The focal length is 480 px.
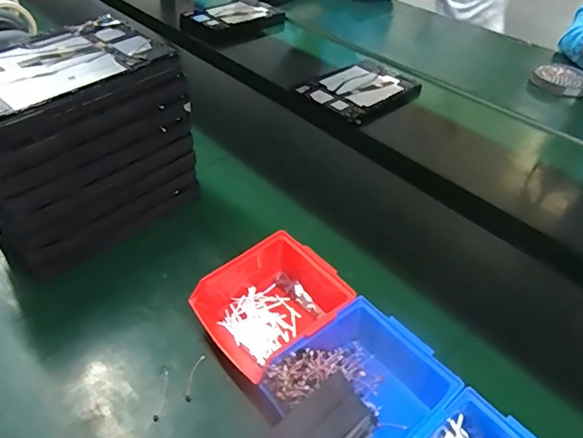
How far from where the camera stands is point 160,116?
554 millimetres

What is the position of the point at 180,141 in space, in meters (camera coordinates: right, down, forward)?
(-0.144, -0.102, 0.602)

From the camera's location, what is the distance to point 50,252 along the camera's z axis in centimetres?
53.8

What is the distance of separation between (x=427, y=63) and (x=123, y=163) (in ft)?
4.074

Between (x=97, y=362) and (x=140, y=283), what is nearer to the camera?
(x=97, y=362)

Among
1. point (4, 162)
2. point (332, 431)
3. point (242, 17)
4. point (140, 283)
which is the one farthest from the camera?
point (242, 17)

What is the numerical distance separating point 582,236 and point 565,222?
7.1 cm

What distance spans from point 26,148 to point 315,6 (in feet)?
3.618

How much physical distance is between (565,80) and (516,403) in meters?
0.745

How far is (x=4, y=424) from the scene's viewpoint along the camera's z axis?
0.445 meters

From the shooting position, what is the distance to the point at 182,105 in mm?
576

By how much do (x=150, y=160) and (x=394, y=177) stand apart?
1.344 ft

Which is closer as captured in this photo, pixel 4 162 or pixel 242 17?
pixel 4 162

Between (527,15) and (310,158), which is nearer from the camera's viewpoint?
(310,158)

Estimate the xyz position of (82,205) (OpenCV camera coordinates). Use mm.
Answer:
(-244, -16, 534)

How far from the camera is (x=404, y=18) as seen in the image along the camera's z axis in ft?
4.833

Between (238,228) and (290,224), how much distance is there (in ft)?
0.234

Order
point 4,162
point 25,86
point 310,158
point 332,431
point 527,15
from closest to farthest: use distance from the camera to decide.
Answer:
point 332,431 < point 4,162 < point 25,86 < point 310,158 < point 527,15

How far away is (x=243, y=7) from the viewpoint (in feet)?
3.984

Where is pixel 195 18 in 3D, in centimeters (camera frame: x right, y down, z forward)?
(-23.7, -49.8, 112.3)

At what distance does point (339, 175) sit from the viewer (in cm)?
81.9

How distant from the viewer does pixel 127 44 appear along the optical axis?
1.781 ft

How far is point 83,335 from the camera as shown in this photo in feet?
1.680
